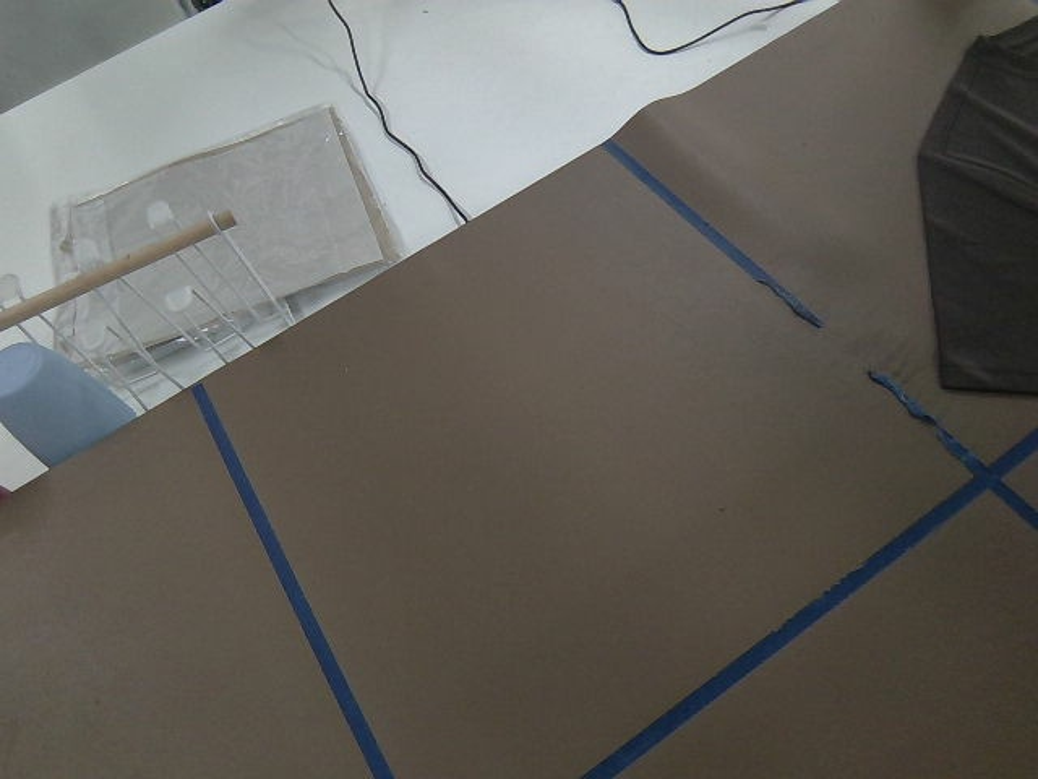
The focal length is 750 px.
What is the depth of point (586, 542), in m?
0.49
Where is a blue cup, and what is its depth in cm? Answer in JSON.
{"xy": [55, 406], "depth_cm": 56.8}
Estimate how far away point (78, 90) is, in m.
1.01
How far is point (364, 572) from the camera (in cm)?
50.3
